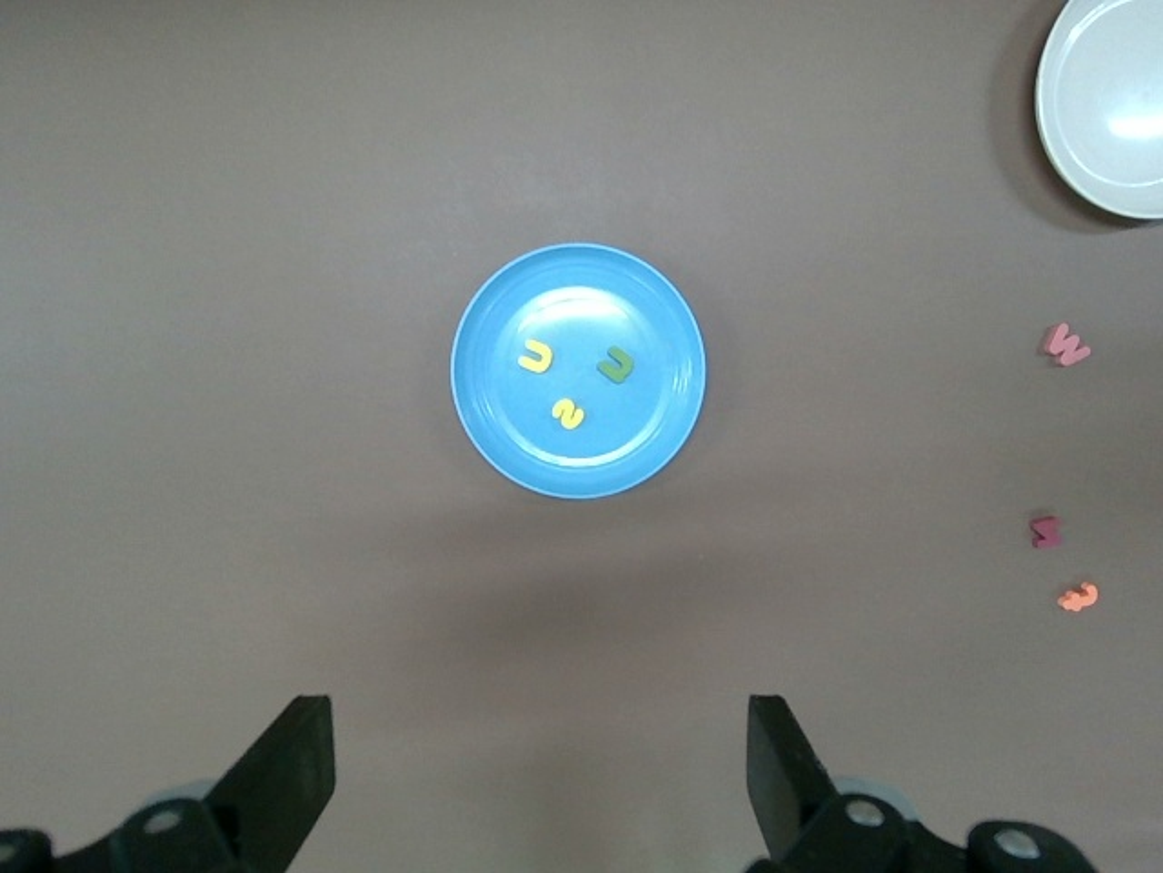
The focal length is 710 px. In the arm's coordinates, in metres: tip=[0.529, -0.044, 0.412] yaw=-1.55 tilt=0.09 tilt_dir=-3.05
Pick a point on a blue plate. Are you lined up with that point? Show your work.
Blue plate: pixel (578, 362)
Where the gripper would land: (571, 431)
Gap right in the picture ≈ 0.007 m
Gap up in the picture ≈ 0.056 m
Picture right, in the arm's axes = (cos(yaw), sin(yaw)) = (cos(-1.55), sin(-1.55)) = (0.021, -1.000)
Picture up, in the arm's axes = (-sin(yaw), cos(yaw)) = (1.000, 0.021)
Move = gap right × picture right + gap up × picture up = 0.007 × (0.021, -1.000) + 0.056 × (1.000, 0.021) = (0.056, -0.006) m
Goal = tip + move = (0.529, -0.044) + (0.056, -0.006) = (0.585, -0.050) m
Distance to move = √(0.056² + (-0.006)²) = 0.056 m
Lined up (within 0.02 m)? 0.056 ≥ 0.02, so no
